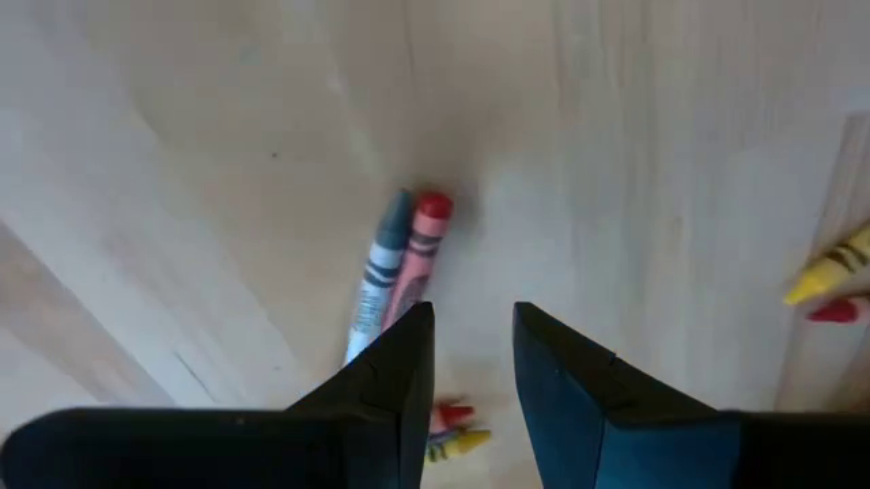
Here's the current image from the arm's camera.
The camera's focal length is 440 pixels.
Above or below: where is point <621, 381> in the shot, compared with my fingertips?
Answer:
Below.
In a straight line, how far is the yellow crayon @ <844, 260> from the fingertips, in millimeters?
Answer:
125 mm.
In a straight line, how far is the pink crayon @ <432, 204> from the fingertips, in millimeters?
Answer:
32 mm.
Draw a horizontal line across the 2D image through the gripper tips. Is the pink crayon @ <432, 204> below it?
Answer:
No.
